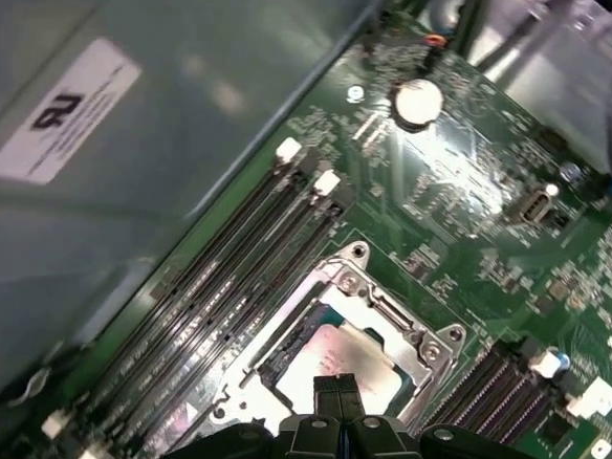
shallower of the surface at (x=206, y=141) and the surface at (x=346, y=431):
surface at (x=346, y=431)
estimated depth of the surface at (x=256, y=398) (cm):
17.7
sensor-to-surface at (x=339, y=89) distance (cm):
18.5
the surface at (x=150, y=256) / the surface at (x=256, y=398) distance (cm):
7.5
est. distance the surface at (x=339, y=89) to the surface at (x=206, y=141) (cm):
7.4
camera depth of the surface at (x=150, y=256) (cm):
17.3
